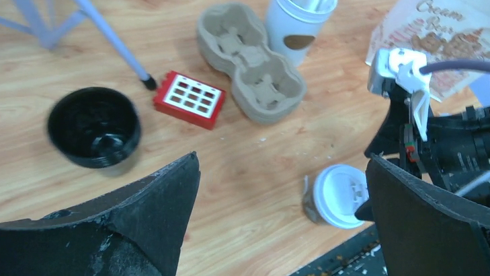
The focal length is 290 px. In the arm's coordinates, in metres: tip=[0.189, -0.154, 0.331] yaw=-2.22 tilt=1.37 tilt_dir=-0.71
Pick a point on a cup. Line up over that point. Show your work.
Cup: pixel (293, 23)
Spot straight below the gripper: (220, 233)
Error right in the image: about 0.072 m
Error up in the image: about 0.316 m
Image right, in the arm's axes = (cos(yaw), sin(yaw)) = (cos(-2.22), sin(-2.22)) = (-0.605, -0.797)
Image up, in the arm's axes = (-sin(yaw), cos(yaw)) = (0.797, -0.605)
Move = error right * image right + error up * image up = 0.072 * (-0.605, -0.797) + 0.316 * (0.797, -0.605) = (0.208, -0.249) m
New position = tip + move = (0.189, -0.154) + (0.208, -0.249) = (0.397, -0.403) m
Length of the move = sqrt(0.208^2 + (-0.249)^2) = 0.324 m
Lined up already (within 0.02 m)? 0.324 >= 0.02, so no
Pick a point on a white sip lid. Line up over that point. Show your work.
White sip lid: pixel (340, 184)
Spot straight below the gripper: (220, 233)
Error right in the image: about 0.147 m
Error up in the image: about 0.060 m
Image right, in the arm's axes = (cos(yaw), sin(yaw)) = (cos(-2.22), sin(-2.22)) = (-0.605, -0.797)
Image up, in the arm's axes = (-sin(yaw), cos(yaw)) = (0.797, -0.605)
Move = error right * image right + error up * image up = 0.147 * (-0.605, -0.797) + 0.060 * (0.797, -0.605) = (-0.041, -0.153) m
New position = tip + move = (0.189, -0.154) + (-0.041, -0.153) = (0.148, -0.307) m
Length of the move = sqrt((-0.041)^2 + (-0.153)^2) = 0.158 m
Lined up already (within 0.02 m)? 0.158 >= 0.02, so no
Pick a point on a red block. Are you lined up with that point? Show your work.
Red block: pixel (188, 99)
Spot straight below the gripper: (220, 233)
Error right in the image: about -0.074 m
Error up in the image: about 0.192 m
Image right, in the arm's axes = (cos(yaw), sin(yaw)) = (cos(-2.22), sin(-2.22)) = (-0.605, -0.797)
Image up, in the arm's axes = (-sin(yaw), cos(yaw)) = (0.797, -0.605)
Move = error right * image right + error up * image up = -0.074 * (-0.605, -0.797) + 0.192 * (0.797, -0.605) = (0.198, -0.057) m
New position = tip + move = (0.189, -0.154) + (0.198, -0.057) = (0.387, -0.211) m
Length of the move = sqrt(0.198^2 + (-0.057)^2) = 0.206 m
Lined up (within 0.02 m)? 0.206 >= 0.02, so no
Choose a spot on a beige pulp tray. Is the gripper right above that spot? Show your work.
Beige pulp tray: pixel (269, 85)
Spot straight below the gripper: (220, 233)
Error right in the image: about 0.054 m
Error up in the image: about 0.243 m
Image right, in the arm's axes = (cos(yaw), sin(yaw)) = (cos(-2.22), sin(-2.22)) = (-0.605, -0.797)
Image up, in the arm's axes = (-sin(yaw), cos(yaw)) = (0.797, -0.605)
Move = error right * image right + error up * image up = 0.054 * (-0.605, -0.797) + 0.243 * (0.797, -0.605) = (0.161, -0.190) m
New position = tip + move = (0.189, -0.154) + (0.161, -0.190) = (0.350, -0.344) m
Length of the move = sqrt(0.161^2 + (-0.190)^2) = 0.249 m
Lined up (within 0.02 m)? 0.249 >= 0.02, so no
